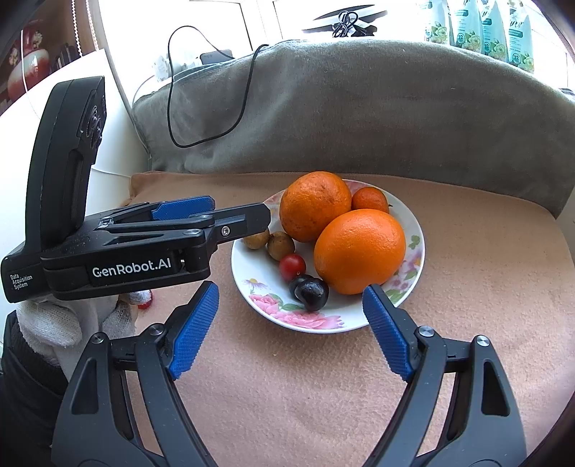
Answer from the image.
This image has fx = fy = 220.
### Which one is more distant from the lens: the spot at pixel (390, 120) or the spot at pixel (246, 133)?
I think the spot at pixel (246, 133).

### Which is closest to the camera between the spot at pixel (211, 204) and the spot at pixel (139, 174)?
The spot at pixel (211, 204) is closer to the camera.

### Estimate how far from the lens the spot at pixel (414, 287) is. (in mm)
Estimated at 170 mm.

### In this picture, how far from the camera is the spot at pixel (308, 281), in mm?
The spot at pixel (308, 281) sits about 162 mm away.

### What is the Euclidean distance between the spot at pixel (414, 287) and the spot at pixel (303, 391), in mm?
My estimate is 128 mm.

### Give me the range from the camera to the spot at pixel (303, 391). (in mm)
I'd estimate 131 mm.

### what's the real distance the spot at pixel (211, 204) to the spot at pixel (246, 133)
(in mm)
Around 138 mm.

